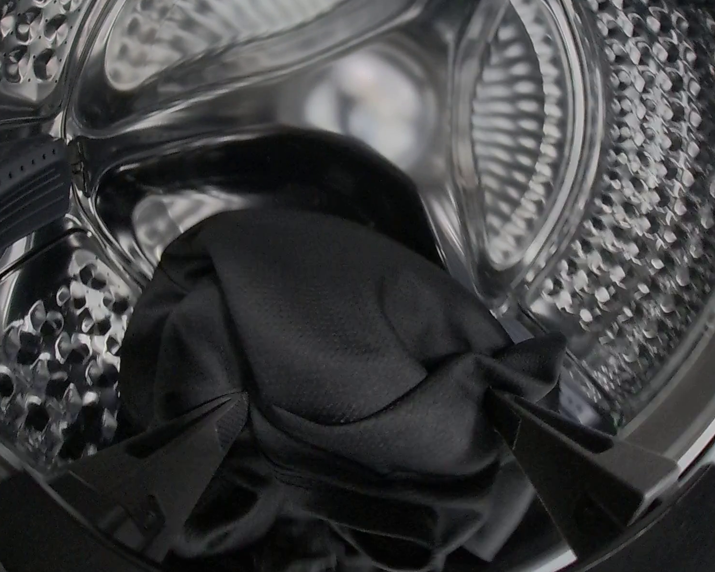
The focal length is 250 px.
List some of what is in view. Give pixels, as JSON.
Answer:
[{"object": "drum", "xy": [652, 145]}]

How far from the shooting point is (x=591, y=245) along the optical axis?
7.31 inches

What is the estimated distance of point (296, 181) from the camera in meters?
0.16

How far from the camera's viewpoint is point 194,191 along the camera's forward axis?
0.513 feet

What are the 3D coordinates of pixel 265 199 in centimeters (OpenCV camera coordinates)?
(-6.6, -6.2, 16.7)

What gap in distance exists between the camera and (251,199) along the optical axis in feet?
0.55

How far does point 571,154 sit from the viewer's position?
0.19 metres

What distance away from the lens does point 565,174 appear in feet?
0.66

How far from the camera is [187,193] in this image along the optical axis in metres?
0.16

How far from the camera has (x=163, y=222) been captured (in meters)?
0.17
